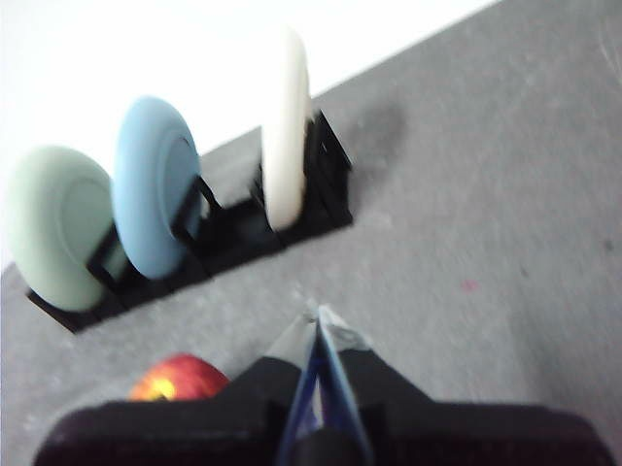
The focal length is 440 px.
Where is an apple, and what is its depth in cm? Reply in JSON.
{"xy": [182, 378], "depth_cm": 30.1}
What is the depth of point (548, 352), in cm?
25.5
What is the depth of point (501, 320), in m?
0.284
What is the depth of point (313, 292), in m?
0.395
